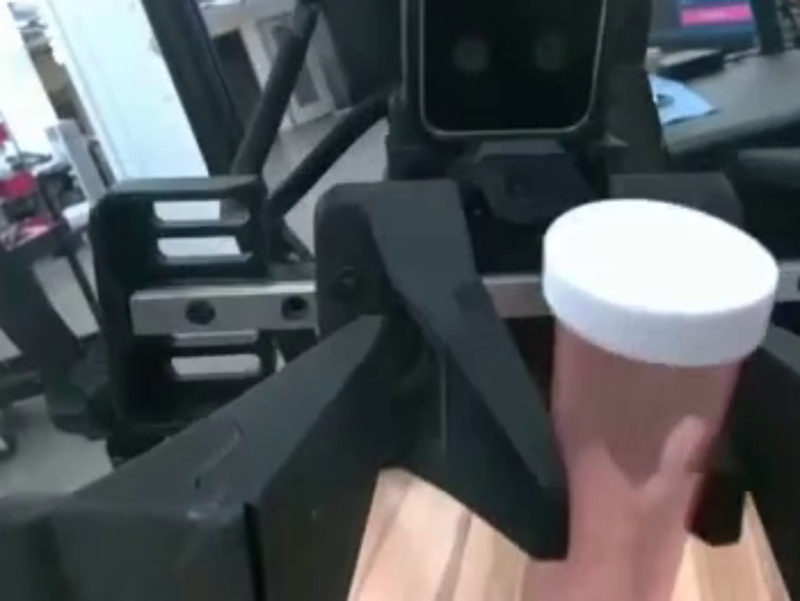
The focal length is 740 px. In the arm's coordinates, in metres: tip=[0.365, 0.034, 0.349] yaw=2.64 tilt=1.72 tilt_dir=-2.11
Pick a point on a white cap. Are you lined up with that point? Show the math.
White cap: pixel (659, 279)
Where the gripper would land if lowered vertically: (551, 362)
Error right in the picture ≈ 0.014 m
Error up in the picture ≈ -0.026 m (measured parallel to the ground, though from here the point appears above the landing spot)
Picture right, in the arm's axes = (cos(yaw), sin(yaw)) = (cos(2.64), sin(2.64)) = (-0.877, 0.481)
Picture up, in the arm's axes = (-sin(yaw), cos(yaw)) = (-0.481, -0.877)
Move = error right * picture right + error up * picture up = 0.014 * (-0.877, 0.481) + (-0.026) * (-0.481, -0.877) = (0.000, 0.030) m
New position = tip + move = (0.365, 0.034) + (0.000, 0.030) = (0.365, 0.064) m
Distance to move = sqrt(0.000^2 + 0.030^2) = 0.030 m
Lined up (within 0.02 m)? 0.030 >= 0.02, so no
